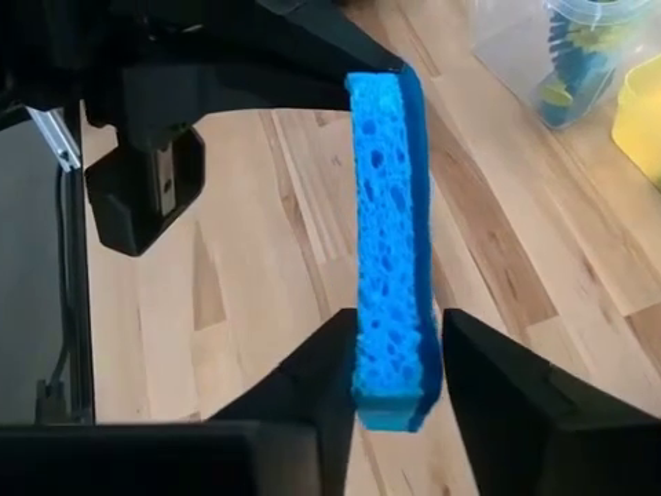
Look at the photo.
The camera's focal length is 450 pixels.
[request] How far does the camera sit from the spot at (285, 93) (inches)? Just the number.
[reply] 5.4
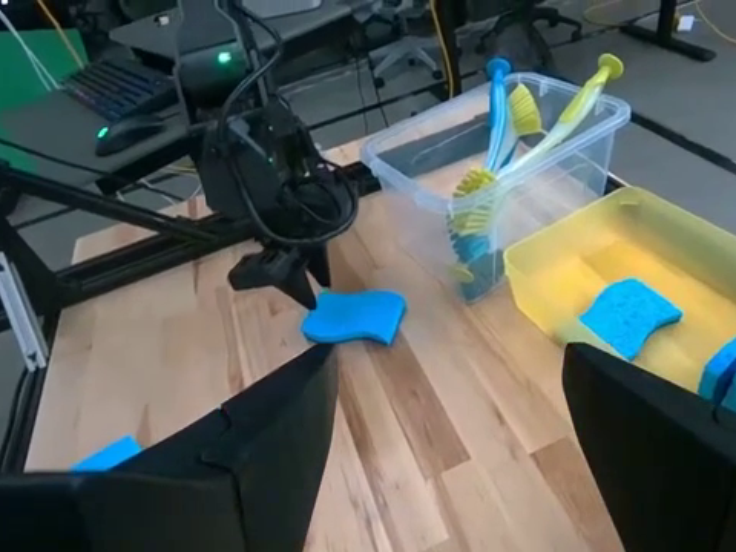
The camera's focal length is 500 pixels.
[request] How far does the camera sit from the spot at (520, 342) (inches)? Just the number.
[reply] 19.3
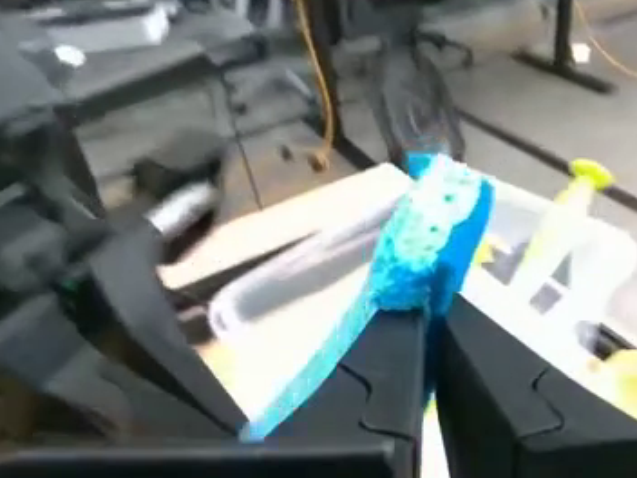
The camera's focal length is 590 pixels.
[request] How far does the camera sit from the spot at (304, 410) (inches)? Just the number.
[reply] 2.6
